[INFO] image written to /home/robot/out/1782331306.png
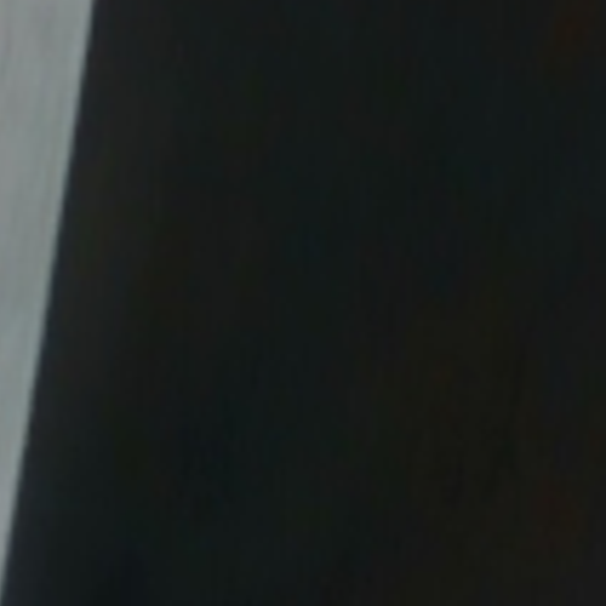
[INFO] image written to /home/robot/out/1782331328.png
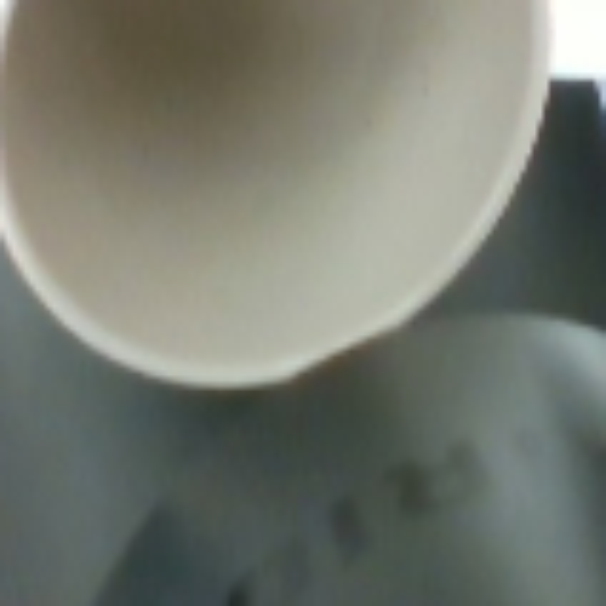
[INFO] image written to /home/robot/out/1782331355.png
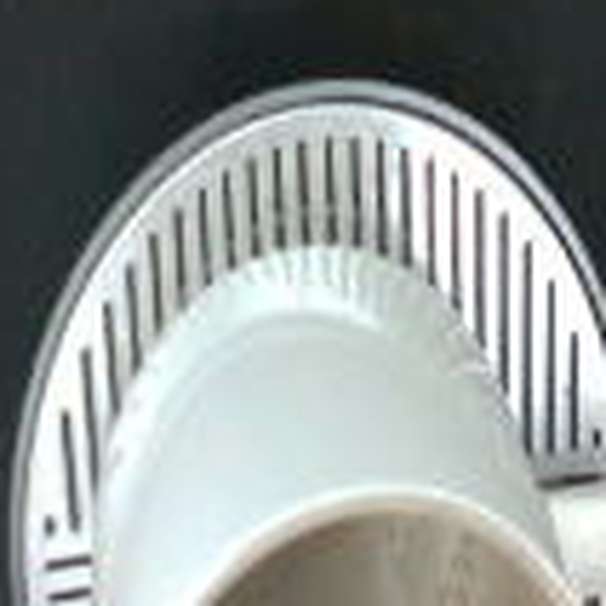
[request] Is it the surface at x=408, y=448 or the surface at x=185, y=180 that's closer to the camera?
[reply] the surface at x=408, y=448
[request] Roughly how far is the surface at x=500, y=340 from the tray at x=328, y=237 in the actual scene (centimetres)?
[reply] 4.5 centimeters
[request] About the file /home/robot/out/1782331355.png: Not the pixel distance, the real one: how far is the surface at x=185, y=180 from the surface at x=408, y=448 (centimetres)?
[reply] 8.4 centimeters
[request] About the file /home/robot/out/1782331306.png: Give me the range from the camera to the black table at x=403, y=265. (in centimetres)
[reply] 39.4 centimeters
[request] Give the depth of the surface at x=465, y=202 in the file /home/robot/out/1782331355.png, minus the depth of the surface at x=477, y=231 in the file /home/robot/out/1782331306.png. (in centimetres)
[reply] -7.1 centimeters
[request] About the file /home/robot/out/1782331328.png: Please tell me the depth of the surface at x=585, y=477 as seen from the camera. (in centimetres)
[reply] 11.9 centimeters
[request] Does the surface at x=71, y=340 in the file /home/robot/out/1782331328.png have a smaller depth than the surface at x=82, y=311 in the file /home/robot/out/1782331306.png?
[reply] yes
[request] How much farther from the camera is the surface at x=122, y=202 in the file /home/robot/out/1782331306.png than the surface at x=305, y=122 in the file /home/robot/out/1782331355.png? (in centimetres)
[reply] 8.7 centimeters
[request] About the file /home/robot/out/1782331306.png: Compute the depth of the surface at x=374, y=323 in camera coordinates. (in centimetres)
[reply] 39.8 centimeters
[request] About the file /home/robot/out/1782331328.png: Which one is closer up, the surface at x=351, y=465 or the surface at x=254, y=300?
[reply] the surface at x=351, y=465
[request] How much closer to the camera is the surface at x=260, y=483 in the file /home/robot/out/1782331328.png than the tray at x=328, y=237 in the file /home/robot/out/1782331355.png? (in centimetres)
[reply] 18.2 centimeters
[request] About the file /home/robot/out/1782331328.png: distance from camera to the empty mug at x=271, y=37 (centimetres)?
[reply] 29.7 centimeters
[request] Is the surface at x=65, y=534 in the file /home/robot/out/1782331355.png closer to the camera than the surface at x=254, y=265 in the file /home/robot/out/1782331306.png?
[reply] yes
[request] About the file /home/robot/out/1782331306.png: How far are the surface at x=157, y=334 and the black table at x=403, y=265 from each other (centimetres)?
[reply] 7.2 centimeters
